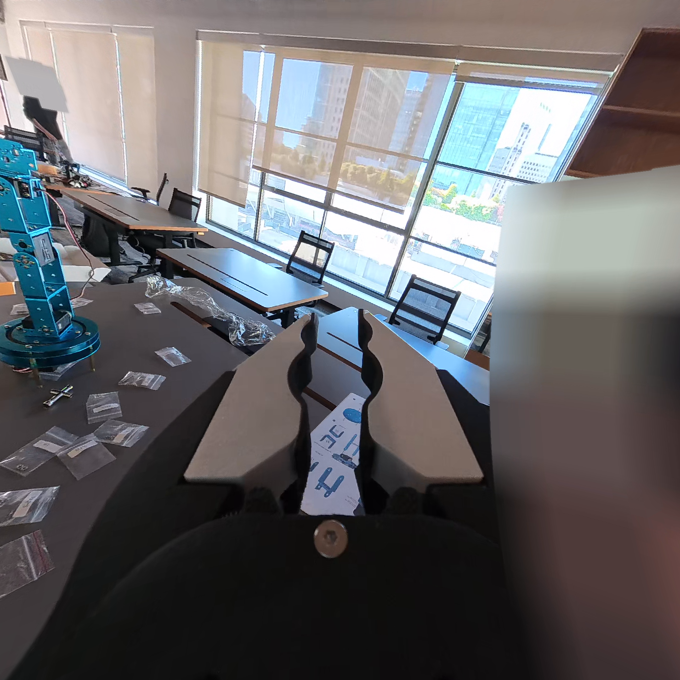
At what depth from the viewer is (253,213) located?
15.059 feet

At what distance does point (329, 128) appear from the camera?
11.738 ft

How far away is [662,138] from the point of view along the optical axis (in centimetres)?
204.5

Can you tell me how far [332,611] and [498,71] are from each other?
12.324 feet

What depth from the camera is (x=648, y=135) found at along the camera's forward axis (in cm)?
207.3

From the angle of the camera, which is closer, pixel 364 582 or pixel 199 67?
pixel 364 582

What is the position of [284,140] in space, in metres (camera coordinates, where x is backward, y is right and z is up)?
(-3.922, -0.757, 2.749)

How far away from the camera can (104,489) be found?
0.34m

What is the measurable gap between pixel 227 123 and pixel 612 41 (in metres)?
4.35

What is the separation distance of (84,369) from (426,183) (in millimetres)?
3550

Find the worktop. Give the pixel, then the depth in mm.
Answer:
(154,338), 631 mm

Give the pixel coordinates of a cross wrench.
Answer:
(58, 395)

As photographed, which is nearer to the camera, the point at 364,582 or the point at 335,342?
the point at 364,582

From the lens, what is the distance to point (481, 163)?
290.1 centimetres

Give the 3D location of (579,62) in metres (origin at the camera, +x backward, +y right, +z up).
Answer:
(-2.164, 1.815, 2.108)

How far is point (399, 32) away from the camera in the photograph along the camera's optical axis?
2692 millimetres

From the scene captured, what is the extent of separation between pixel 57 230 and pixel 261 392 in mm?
5167

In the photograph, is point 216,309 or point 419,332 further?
point 419,332

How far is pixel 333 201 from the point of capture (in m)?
3.84
